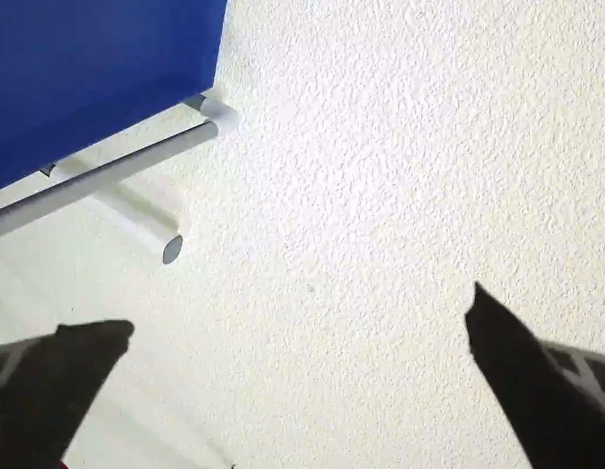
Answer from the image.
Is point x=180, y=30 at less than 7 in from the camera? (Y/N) N.
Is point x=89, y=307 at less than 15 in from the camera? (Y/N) N.
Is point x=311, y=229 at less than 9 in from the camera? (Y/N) N.
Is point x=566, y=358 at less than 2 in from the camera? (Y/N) N.
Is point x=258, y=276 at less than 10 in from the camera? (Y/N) N.
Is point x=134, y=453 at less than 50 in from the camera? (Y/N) Y.
